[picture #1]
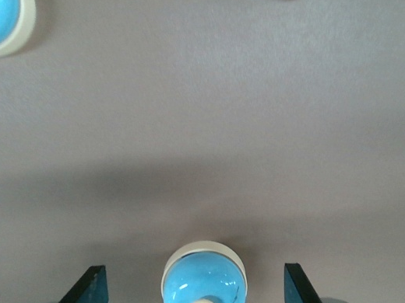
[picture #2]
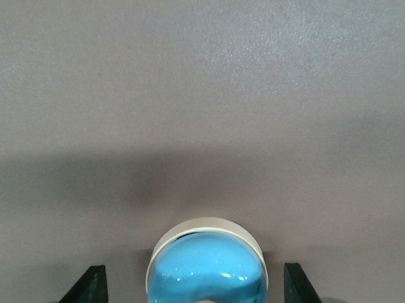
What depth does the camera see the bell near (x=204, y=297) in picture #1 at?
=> 18.7 cm
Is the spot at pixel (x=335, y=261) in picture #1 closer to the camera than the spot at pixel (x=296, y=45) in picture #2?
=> nope
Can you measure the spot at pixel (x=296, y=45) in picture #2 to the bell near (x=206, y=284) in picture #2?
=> 11.9 cm
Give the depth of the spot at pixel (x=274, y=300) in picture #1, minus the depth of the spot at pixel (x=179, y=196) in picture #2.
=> 7.1 cm
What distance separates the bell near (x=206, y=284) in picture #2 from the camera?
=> 12.7 cm
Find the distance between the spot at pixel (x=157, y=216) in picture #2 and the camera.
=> 16.1 cm
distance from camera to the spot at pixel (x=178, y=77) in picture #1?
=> 20.9 cm
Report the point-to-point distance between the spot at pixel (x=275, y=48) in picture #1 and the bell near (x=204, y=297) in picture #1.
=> 17.1 cm
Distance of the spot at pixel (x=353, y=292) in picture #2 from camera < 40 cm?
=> yep
